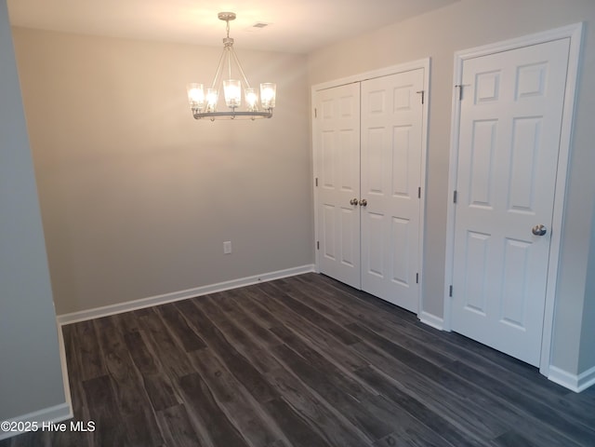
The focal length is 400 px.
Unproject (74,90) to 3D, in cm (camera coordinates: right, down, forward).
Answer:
(-186, -111, 337)

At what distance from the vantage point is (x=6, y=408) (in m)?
2.22

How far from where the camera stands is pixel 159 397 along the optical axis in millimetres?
2512

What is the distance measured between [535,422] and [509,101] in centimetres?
191

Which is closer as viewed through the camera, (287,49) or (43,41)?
(43,41)

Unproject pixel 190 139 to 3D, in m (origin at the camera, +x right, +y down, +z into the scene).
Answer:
(-1.04, -0.81, 3.91)

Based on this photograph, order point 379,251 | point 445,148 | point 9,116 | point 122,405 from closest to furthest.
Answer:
point 9,116, point 122,405, point 445,148, point 379,251

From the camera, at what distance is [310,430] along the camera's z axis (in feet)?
7.18

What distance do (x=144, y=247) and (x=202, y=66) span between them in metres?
1.80

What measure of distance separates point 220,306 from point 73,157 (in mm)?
1844

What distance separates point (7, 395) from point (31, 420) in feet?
0.63

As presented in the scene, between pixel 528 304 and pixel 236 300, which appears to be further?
pixel 236 300

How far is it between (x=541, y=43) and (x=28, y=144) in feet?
9.63

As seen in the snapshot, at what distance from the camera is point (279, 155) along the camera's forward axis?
4.43 m

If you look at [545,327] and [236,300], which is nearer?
[545,327]

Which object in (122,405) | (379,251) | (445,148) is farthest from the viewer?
(379,251)

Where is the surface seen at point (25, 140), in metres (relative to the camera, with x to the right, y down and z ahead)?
(-1.41, -0.43, 2.09)

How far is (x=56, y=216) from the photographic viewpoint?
11.2 feet

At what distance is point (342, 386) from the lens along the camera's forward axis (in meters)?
2.58

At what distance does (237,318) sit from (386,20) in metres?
2.80

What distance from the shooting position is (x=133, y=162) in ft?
12.1

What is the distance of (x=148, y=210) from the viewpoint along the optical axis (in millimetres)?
3811

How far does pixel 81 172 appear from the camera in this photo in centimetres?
348
